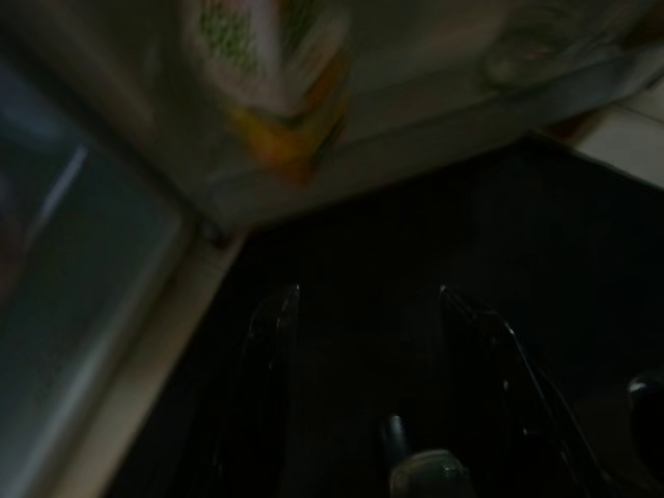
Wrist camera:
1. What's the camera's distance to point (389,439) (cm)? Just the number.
61.1
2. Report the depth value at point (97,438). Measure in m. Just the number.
0.620
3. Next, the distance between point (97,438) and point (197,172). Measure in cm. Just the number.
50.8
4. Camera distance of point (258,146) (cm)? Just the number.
33.3
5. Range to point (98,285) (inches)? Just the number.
20.9
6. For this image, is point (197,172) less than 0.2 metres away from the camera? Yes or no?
No
